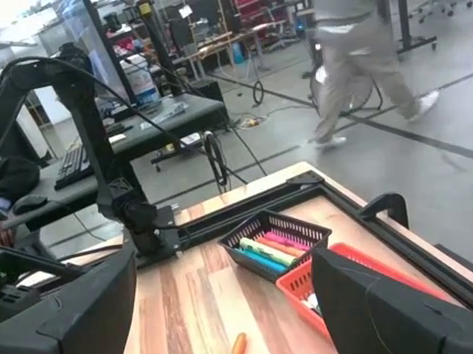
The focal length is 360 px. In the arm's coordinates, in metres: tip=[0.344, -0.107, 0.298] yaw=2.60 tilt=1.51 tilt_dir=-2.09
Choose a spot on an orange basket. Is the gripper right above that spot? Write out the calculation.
Orange basket: pixel (294, 284)
Going straight down, the gripper lands: below the image
Error right in the image ≈ 0.054 m
Error up in the image ≈ 0.295 m
Image right, in the arm's axes = (cos(yaw), sin(yaw)) = (cos(2.60), sin(2.60)) = (-0.857, 0.516)
Image up, in the arm's axes = (-sin(yaw), cos(yaw)) = (-0.516, -0.857)
Move = error right * image right + error up * image up = 0.054 * (-0.857, 0.516) + 0.295 * (-0.516, -0.857) = (-0.198, -0.225) m
Goal = tip + move = (0.344, -0.107) + (-0.198, -0.225) = (0.146, -0.332) m
Distance to move = sqrt((-0.198)^2 + (-0.225)^2) = 0.300 m
Lined up (within 0.02 m)? 0.300 >= 0.02, so no
